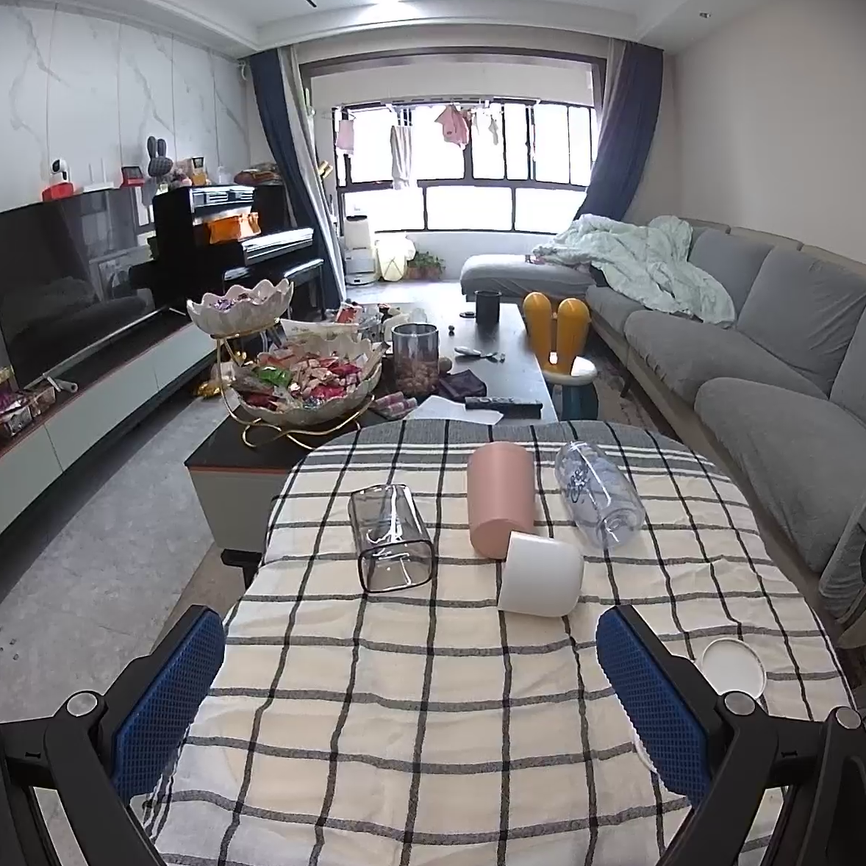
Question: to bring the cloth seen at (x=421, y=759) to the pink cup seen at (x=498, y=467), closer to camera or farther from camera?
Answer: farther

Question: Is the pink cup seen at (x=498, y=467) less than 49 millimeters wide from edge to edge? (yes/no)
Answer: no

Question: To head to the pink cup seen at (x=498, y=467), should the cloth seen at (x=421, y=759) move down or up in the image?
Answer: up

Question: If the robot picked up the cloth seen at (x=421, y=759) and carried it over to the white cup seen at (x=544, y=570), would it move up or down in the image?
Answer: up

